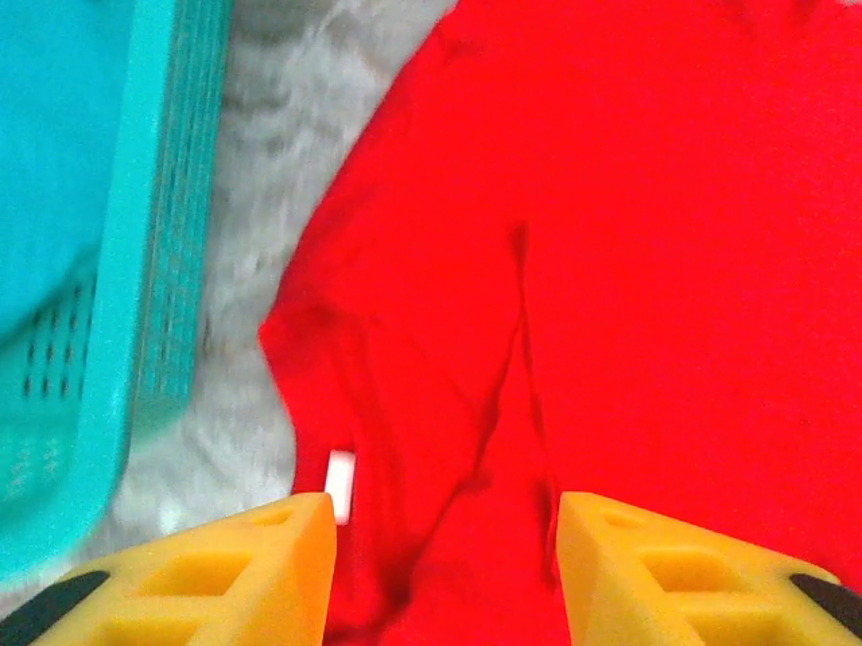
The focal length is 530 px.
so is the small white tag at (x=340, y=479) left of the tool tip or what Yes
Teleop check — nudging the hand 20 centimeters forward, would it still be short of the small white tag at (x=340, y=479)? No
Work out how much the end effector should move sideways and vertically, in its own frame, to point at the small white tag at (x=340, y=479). Left: 4.4 centimeters and down: 8.6 centimeters
